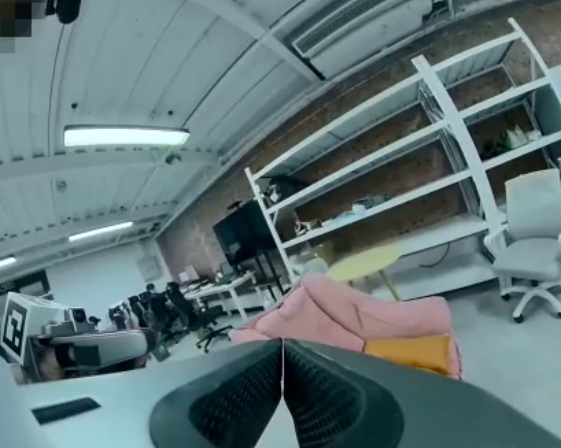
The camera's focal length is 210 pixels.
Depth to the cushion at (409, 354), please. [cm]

61.3 cm

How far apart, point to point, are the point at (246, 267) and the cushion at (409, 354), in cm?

316.8 cm

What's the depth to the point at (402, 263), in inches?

85.5 in

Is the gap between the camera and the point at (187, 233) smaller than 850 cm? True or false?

True

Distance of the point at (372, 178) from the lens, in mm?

2276 mm

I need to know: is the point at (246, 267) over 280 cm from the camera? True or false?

True

